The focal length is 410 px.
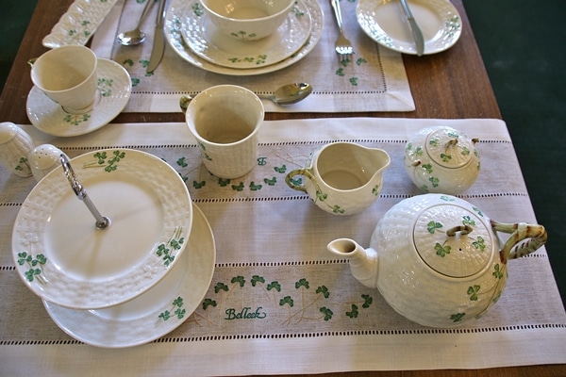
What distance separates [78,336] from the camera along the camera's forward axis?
59 centimetres

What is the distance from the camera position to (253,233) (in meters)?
0.70

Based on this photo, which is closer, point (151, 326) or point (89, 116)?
point (151, 326)

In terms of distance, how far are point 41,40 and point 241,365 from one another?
2.63 feet

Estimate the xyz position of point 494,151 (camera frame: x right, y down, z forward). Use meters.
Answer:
(0.41, -0.07, 0.79)

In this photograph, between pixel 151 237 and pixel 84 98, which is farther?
pixel 84 98

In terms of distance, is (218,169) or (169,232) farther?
(218,169)

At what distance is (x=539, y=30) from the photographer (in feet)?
5.44

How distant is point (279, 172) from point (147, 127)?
0.28 metres

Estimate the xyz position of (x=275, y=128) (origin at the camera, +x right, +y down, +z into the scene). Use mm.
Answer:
(-14, -118, 811)

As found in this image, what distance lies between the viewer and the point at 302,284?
0.65 m

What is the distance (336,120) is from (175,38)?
392mm

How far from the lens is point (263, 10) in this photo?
91 centimetres

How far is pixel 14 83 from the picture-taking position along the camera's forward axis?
841 mm

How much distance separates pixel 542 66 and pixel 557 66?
0.05 metres

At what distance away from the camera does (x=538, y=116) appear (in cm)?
146

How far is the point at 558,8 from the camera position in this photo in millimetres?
1722

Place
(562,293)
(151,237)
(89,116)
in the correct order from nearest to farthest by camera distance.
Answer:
(151,237)
(89,116)
(562,293)

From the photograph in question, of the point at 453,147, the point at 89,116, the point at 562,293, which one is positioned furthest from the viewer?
the point at 562,293

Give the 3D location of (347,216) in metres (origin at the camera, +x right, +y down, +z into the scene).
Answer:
(0.11, 0.05, 0.71)

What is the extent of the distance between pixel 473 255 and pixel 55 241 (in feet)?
1.81

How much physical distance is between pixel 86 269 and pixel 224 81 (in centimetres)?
49

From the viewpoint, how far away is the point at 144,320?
1.99 feet
